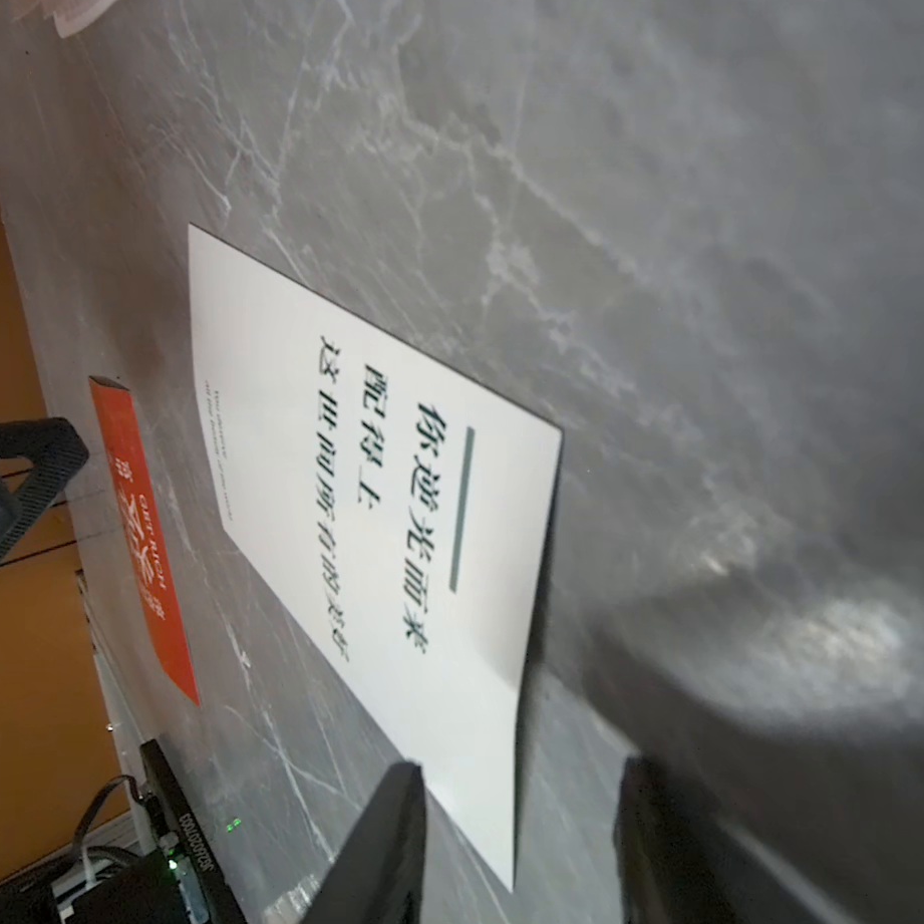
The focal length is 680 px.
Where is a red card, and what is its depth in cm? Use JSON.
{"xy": [113, 399], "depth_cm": 30.7}
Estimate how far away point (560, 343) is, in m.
0.089
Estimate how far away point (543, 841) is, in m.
0.119
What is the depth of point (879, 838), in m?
0.070
